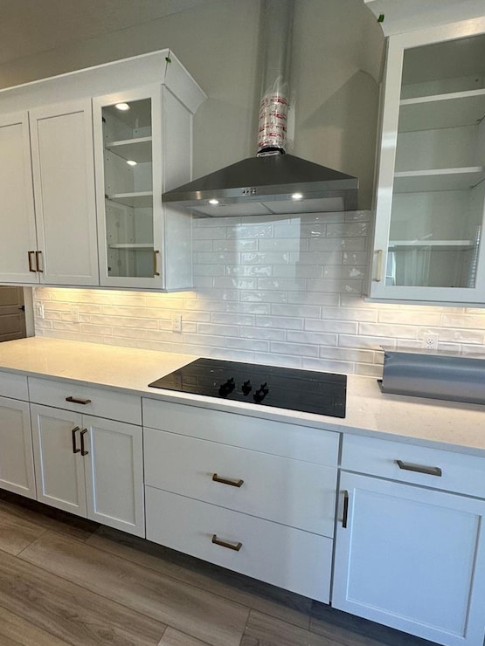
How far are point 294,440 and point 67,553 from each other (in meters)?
1.42

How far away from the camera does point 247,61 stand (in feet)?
5.47

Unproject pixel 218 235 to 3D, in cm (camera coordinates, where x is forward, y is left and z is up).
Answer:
(185, 14, 53)

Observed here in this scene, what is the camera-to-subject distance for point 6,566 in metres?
1.63

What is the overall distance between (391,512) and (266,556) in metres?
0.57

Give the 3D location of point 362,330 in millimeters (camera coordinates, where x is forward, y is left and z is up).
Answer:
(1633, -635, -36)

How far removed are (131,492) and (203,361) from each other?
2.45 ft

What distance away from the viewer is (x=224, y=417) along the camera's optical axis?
1.33 meters

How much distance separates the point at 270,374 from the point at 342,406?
1.60ft

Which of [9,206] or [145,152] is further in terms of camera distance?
[9,206]

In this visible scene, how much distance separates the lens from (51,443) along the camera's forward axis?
1.75m

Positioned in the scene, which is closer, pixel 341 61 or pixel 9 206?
pixel 341 61

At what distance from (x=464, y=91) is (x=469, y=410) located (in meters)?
1.30

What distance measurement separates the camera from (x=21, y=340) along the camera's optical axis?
238cm

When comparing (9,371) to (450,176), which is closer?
(450,176)

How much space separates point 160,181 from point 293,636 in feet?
7.02

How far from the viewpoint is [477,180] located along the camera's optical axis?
1.20m

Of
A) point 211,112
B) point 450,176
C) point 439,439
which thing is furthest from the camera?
point 211,112

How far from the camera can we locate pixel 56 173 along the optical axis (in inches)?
71.7

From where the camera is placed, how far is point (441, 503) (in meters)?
1.06

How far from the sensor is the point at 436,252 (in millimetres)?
1330

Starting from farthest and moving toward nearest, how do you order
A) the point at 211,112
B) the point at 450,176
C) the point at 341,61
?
the point at 211,112 → the point at 341,61 → the point at 450,176

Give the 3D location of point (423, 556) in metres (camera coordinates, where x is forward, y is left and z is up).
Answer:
(1.12, -0.65, -0.84)
